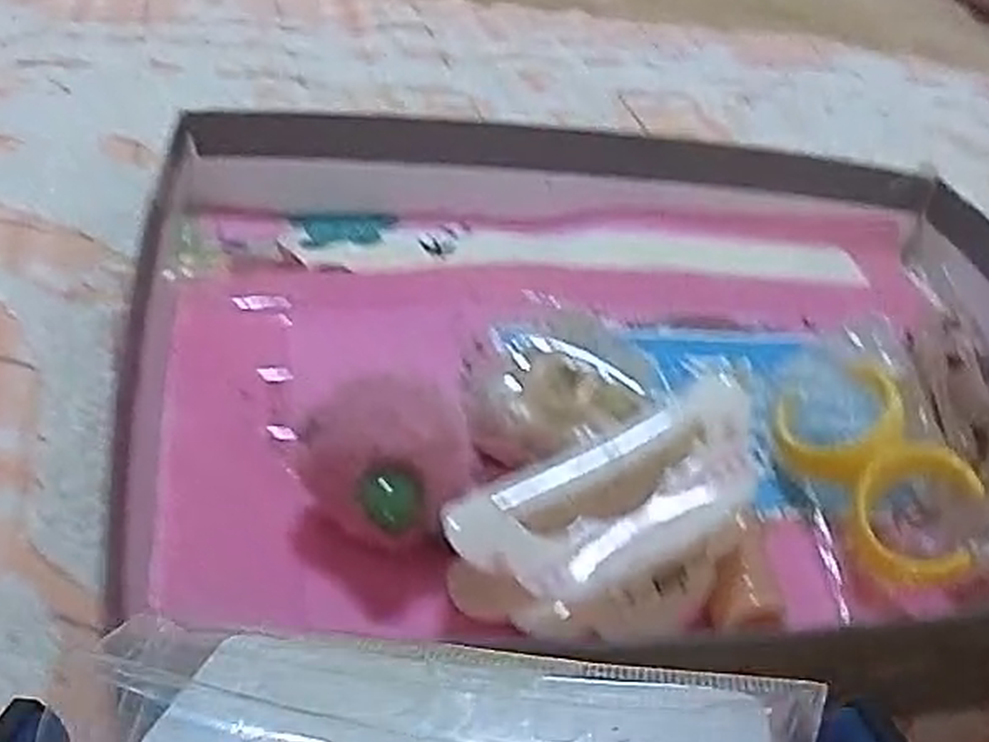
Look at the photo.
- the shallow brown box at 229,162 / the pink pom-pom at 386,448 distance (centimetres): 16.5
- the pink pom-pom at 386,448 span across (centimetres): 3.7
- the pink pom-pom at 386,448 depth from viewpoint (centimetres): 21.4
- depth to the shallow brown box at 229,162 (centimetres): 33.5
